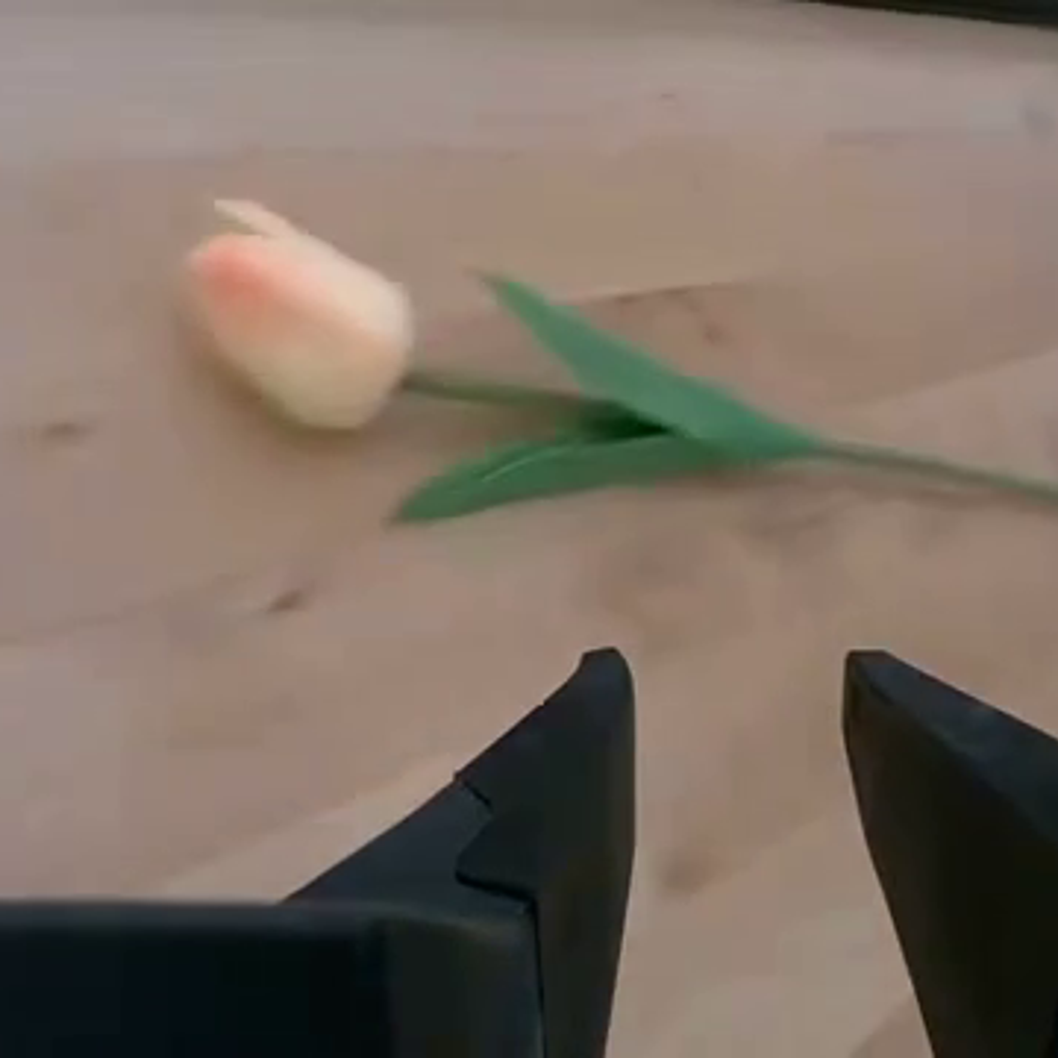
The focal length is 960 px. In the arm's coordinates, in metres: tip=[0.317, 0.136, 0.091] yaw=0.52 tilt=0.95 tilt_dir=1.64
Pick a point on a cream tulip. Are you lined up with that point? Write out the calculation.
Cream tulip: pixel (301, 318)
Where the gripper would land if lowered vertically: (435, 838)
Offset right in the picture ≈ -0.047 m
Offset up in the picture ≈ 0.091 m
Picture right, in the arm's axes = (cos(yaw), sin(yaw)) = (cos(0.52), sin(0.52)) = (0.868, 0.497)
Picture up, in the arm's axes = (-sin(yaw), cos(yaw)) = (-0.497, 0.868)
Move = offset right × picture right + offset up × picture up = -0.047 × (0.868, 0.497) + 0.091 × (-0.497, 0.868) = (-0.086, 0.056) m
Goal = tip + move = (0.317, 0.136) + (-0.086, 0.056) = (0.231, 0.192) m
Distance to move = √((-0.086)² + 0.056²) = 0.103 m
Lined up (within 0.02 m)? 0.103 ≥ 0.02, so no
